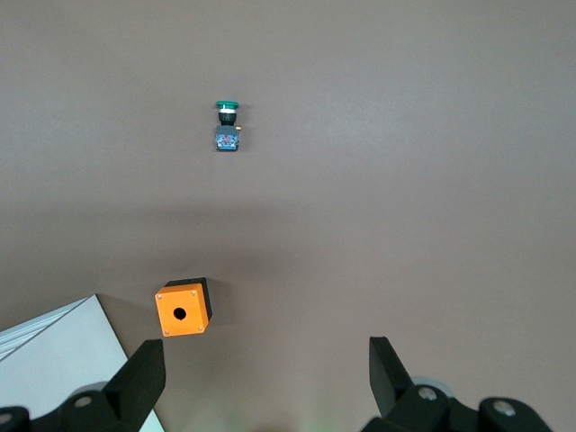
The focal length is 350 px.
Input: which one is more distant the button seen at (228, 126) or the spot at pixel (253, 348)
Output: That's the spot at pixel (253, 348).
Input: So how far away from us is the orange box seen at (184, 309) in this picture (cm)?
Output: 59.1 centimetres or so.
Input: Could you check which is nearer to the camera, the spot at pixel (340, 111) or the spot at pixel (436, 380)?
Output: The nearer one is the spot at pixel (340, 111).
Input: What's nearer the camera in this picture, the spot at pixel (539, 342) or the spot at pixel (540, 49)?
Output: The spot at pixel (540, 49) is in front.
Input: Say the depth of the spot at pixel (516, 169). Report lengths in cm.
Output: It's roughly 59.5 centimetres from the lens.
